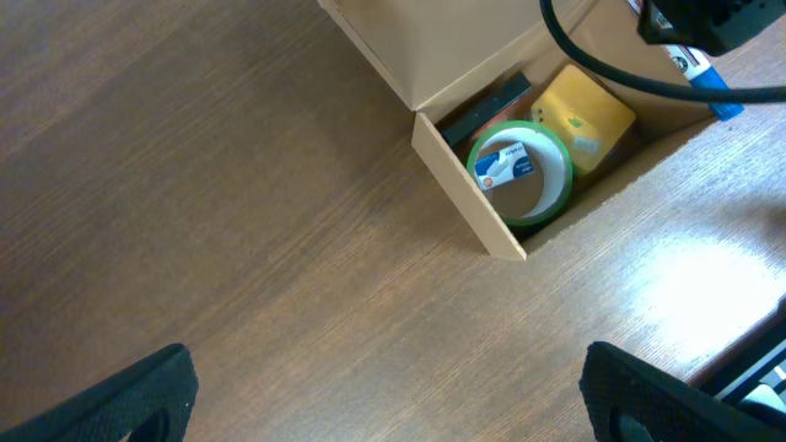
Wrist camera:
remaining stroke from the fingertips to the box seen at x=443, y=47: 252 mm
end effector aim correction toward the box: Right: 37 mm, then up: 59 mm
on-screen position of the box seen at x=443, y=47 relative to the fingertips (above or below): Above
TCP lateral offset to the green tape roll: Right: 102 mm
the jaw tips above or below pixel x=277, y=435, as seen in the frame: Above
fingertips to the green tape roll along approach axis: 274 mm
